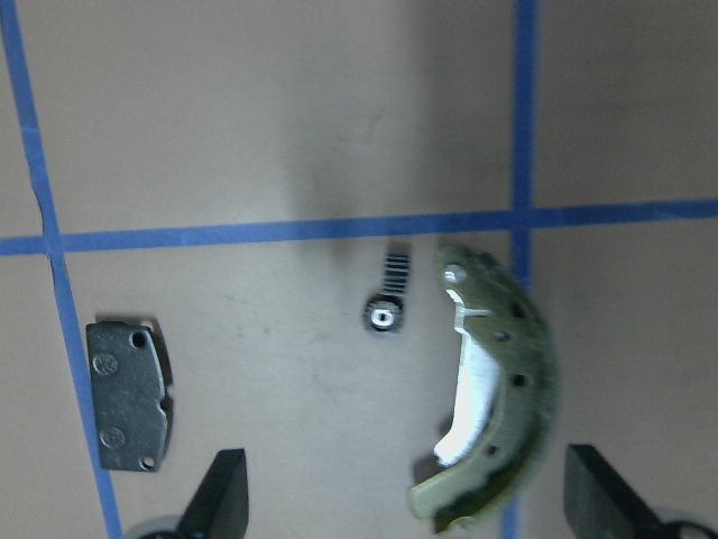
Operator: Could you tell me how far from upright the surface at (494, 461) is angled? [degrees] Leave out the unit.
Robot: 81
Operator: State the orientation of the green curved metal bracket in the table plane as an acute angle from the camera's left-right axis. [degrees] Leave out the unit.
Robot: 86
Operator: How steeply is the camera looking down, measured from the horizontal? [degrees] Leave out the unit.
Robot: 75
